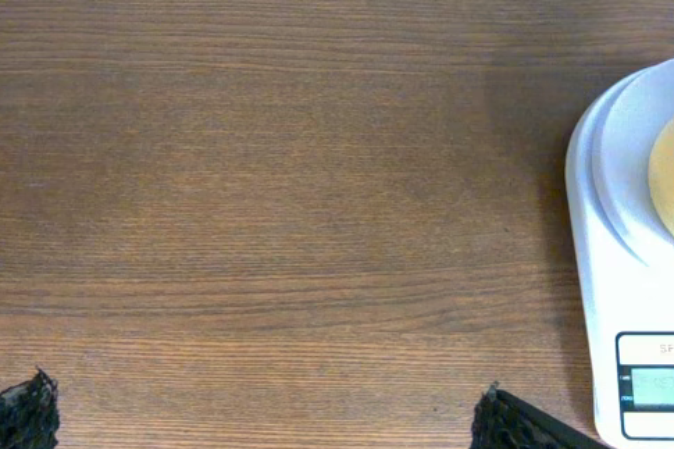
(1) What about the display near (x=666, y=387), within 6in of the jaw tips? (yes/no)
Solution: no
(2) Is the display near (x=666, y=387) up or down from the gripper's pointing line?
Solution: down
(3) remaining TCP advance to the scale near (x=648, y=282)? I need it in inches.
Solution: ~5.5in
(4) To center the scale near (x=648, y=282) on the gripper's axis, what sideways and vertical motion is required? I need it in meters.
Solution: 0.204m right, 0.050m down
